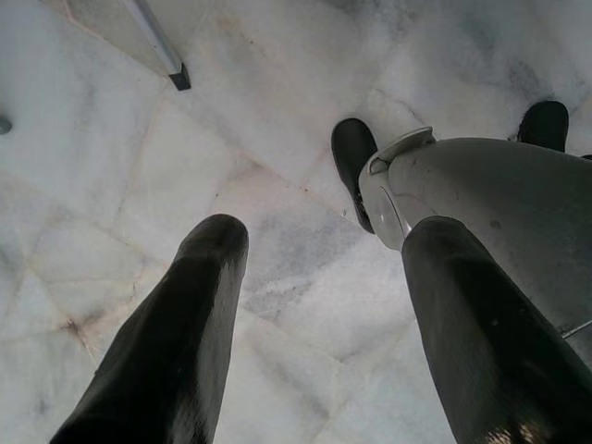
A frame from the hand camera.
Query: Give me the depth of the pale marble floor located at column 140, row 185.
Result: 0.62 metres
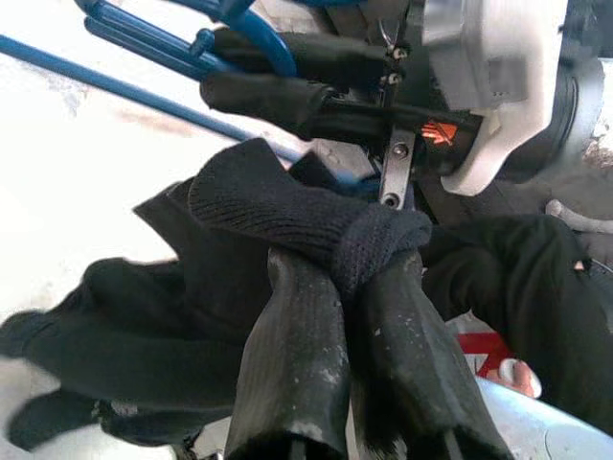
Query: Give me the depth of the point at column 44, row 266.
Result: 0.65 metres
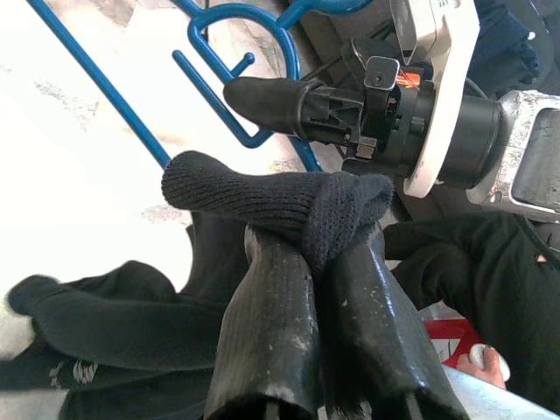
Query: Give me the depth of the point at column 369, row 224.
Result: 0.08 metres
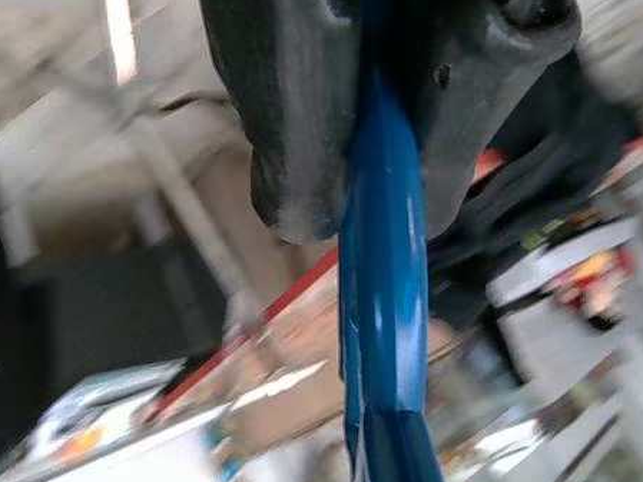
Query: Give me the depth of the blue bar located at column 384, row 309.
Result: 0.07 metres
